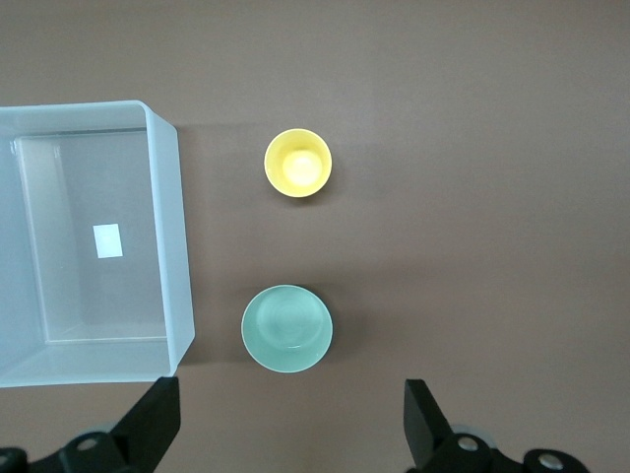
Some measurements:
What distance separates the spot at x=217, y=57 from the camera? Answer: approximately 49.6 centimeters
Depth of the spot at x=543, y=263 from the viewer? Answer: approximately 52.7 centimeters
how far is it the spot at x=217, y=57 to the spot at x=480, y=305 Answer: approximately 49.2 centimeters
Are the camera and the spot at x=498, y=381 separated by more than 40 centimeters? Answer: yes
